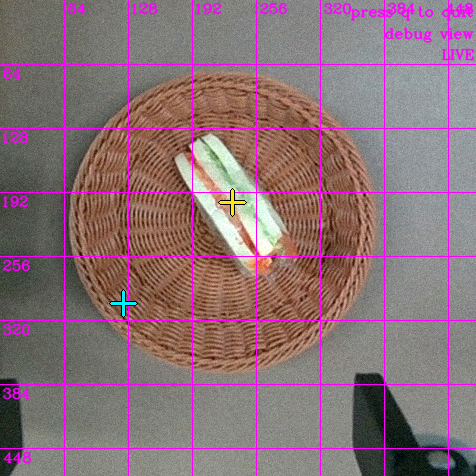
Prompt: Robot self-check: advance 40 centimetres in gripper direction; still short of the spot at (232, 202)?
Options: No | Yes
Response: No

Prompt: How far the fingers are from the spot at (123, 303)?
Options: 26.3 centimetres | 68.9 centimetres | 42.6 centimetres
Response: 42.6 centimetres

